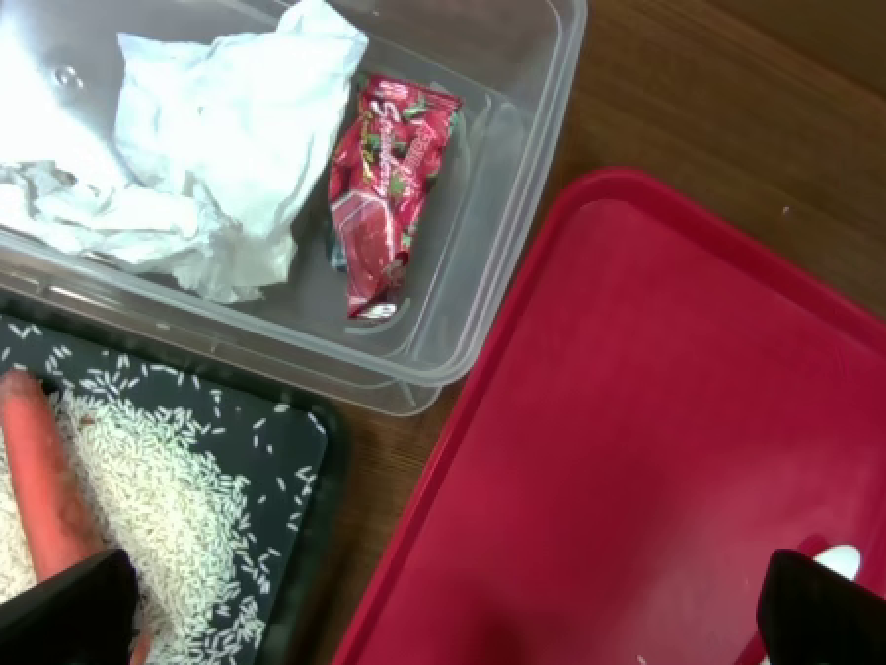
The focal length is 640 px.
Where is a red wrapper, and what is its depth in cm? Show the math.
Location: (389, 150)
Opposite edges: (349, 279), (412, 83)
Span in pixels = sqrt((412 - 349)^2 + (279 - 83)^2) = 206 px
Actual span: about 10.7 cm
Distance = focal length * actual span / span in pixels = 640 * 10.7 / 206 = 33.2 cm
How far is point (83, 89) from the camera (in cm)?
31.5
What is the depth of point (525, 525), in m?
0.35
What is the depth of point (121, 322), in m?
0.31
